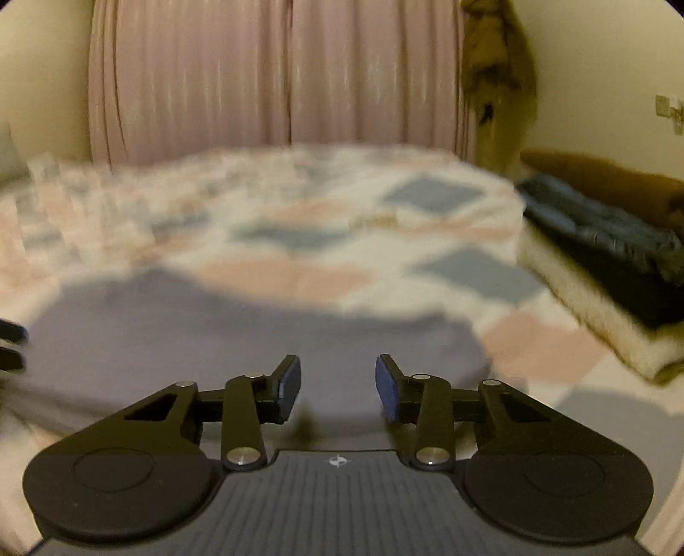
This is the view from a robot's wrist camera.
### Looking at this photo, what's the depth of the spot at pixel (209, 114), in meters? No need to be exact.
1.7m

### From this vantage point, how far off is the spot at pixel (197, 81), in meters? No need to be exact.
1.5m

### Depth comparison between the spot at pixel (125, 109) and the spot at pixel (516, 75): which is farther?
the spot at pixel (125, 109)

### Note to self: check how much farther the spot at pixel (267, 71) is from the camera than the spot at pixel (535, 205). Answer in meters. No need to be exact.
1.2m

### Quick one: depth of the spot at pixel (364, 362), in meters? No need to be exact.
0.2m

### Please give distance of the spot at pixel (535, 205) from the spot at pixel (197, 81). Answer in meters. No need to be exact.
2.0m

